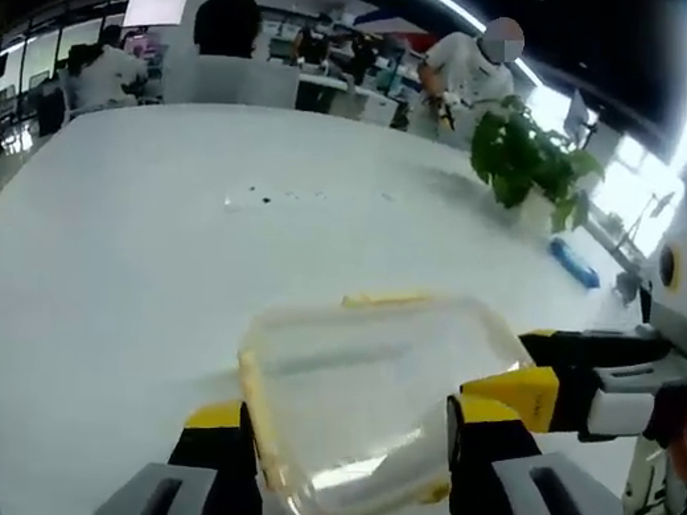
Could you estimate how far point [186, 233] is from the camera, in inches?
10.0
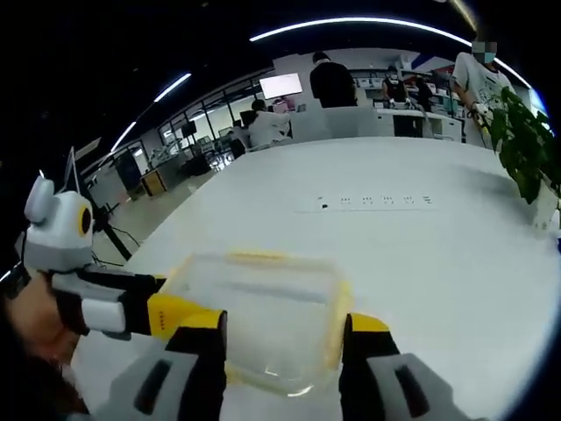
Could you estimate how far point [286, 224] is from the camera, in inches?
12.8
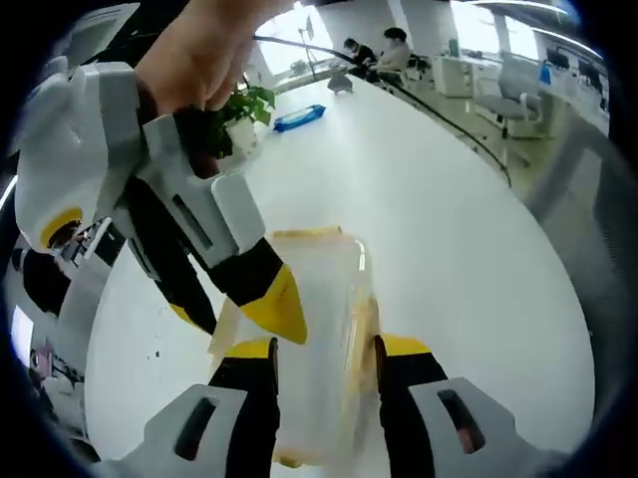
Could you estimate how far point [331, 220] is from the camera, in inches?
11.3
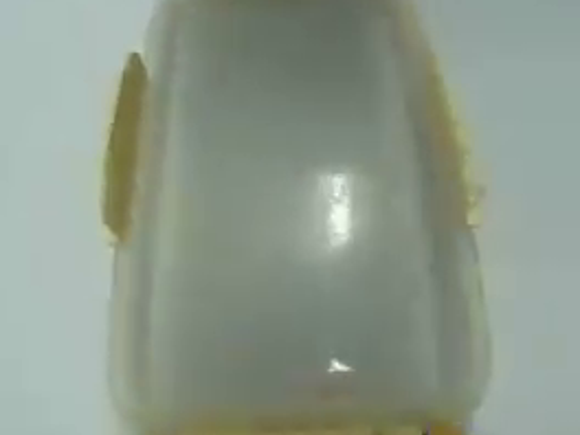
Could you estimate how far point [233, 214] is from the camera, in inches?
5.9
